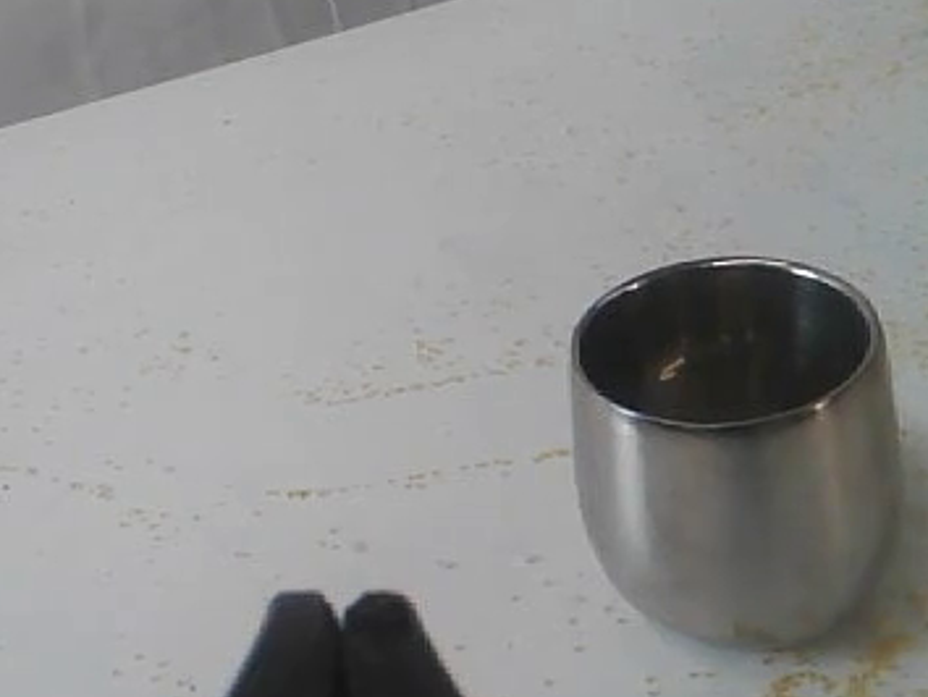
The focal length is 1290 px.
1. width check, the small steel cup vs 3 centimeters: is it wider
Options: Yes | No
Yes
